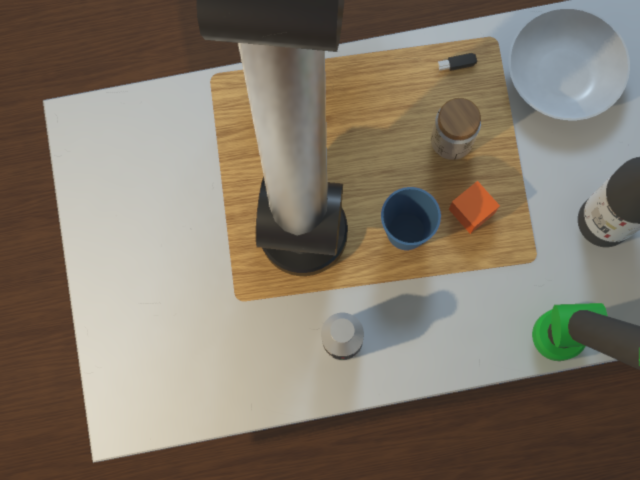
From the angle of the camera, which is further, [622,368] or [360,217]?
[622,368]

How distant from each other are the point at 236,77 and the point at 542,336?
567 mm

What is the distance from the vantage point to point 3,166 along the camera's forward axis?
6.619 ft

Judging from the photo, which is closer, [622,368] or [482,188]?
[482,188]

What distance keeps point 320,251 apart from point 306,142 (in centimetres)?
30.9

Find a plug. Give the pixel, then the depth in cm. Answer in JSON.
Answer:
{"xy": [458, 62], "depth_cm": 138.3}

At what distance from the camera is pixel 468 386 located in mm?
1304

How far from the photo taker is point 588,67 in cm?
138.7

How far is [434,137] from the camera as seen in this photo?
4.360ft

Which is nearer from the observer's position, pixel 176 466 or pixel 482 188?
pixel 482 188

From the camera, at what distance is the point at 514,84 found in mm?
1348

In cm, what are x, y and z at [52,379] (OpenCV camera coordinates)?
(-53.4, 27.9, 192.4)

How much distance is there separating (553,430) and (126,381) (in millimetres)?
931

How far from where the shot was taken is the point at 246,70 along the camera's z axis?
822 mm

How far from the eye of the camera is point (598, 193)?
124.1 centimetres

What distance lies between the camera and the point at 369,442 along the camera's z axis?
6.180ft

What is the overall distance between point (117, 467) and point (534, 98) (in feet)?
3.561

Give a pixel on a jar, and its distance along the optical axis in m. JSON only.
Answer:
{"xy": [455, 128], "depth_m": 1.274}

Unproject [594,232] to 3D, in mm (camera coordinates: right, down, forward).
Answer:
(369, -10, 1296)
